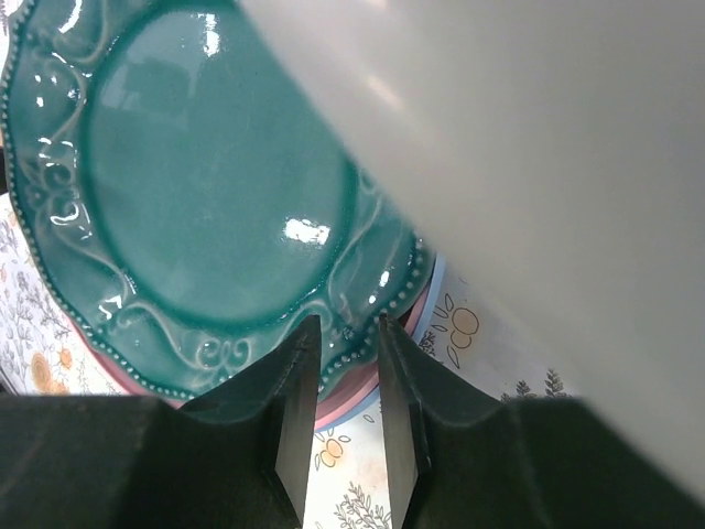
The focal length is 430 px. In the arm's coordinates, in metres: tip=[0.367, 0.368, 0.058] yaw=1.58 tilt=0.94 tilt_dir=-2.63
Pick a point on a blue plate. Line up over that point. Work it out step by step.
Blue plate: at (196, 215)
Where the gripper would land: (368, 318)
Offset right in the picture ≈ -0.088 m
Offset up in the picture ≈ 0.040 m
Picture right, in the arm's axes = (cos(yaw), sin(yaw)) = (cos(1.58), sin(1.58)) = (-0.009, 1.000)
Picture up, in the arm's axes = (-sin(yaw), cos(yaw)) = (-1.000, -0.009)
Move = offset right × picture right + offset up × picture up = -0.088 × (-0.009, 1.000) + 0.040 × (-1.000, -0.009) = (-0.039, -0.088) m
Goal = tip + move = (0.367, 0.368) + (-0.039, -0.088) = (0.328, 0.280) m
Length of the move = √((-0.039)² + (-0.088)²) = 0.096 m
Lined up already (within 0.02 m)? 0.096 ≥ 0.02, so no
